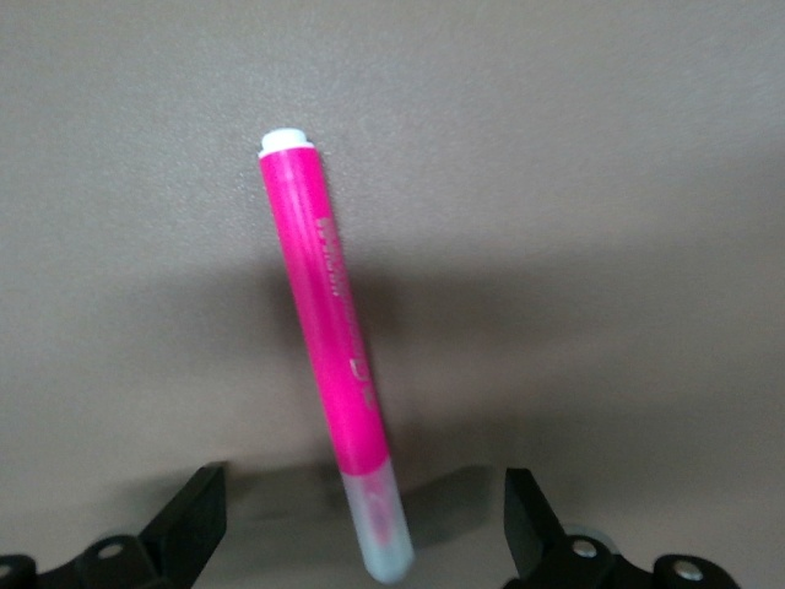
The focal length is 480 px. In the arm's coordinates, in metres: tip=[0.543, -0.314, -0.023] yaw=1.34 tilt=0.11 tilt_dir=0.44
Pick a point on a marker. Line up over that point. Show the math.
Marker: at (325, 319)
Going straight down, the gripper lands at: (366, 479)
Offset right in the picture: about -0.009 m
Offset up in the picture: about 0.063 m
Picture right, in the arm's axes = (cos(yaw), sin(yaw)) = (cos(1.34), sin(1.34)) = (0.229, 0.973)
Picture up, in the arm's axes = (-sin(yaw), cos(yaw)) = (-0.973, 0.229)
Move = offset right * picture right + offset up * picture up = -0.009 * (0.229, 0.973) + 0.063 * (-0.973, 0.229) = (-0.063, 0.006) m
Target = tip + move = (0.543, -0.314) + (-0.063, 0.006) = (0.480, -0.308) m
Distance to move = sqrt((-0.063)^2 + 0.006^2) = 0.063 m
Already lined up (within 0.02 m)? 0.063 >= 0.02, so no
